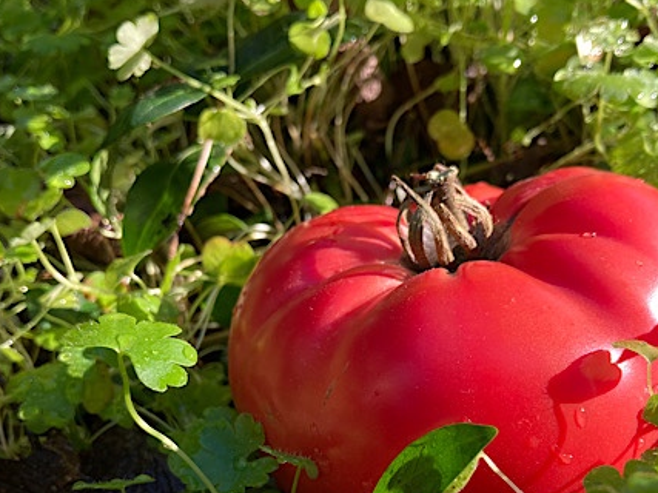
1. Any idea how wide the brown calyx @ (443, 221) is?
about 1.7 centimetres
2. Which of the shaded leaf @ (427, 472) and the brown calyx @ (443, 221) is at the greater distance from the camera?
the brown calyx
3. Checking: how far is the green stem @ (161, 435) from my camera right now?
about 27.6 centimetres
